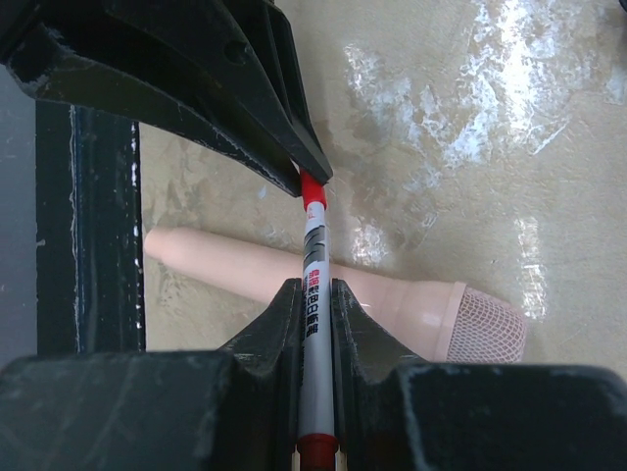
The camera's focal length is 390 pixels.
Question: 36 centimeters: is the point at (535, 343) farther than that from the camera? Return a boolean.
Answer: False

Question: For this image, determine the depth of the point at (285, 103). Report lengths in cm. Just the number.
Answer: 16.6

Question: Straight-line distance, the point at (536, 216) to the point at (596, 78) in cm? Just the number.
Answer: 7.3

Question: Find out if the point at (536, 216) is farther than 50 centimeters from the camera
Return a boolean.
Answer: False

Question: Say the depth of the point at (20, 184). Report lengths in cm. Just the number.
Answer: 34.0

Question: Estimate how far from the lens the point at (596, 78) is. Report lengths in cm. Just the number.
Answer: 18.8

